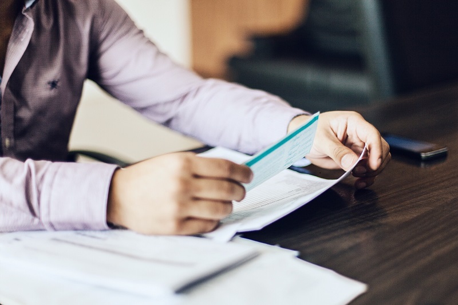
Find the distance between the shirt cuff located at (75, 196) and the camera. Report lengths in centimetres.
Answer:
77.9 cm.
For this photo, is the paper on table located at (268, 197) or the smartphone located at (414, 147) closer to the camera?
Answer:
The paper on table.
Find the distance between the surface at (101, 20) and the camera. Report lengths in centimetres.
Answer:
115.0 cm.
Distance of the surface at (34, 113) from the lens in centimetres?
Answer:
108.8 cm.
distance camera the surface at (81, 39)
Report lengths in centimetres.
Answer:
113.4 cm.
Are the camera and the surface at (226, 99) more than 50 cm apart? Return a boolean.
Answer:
True
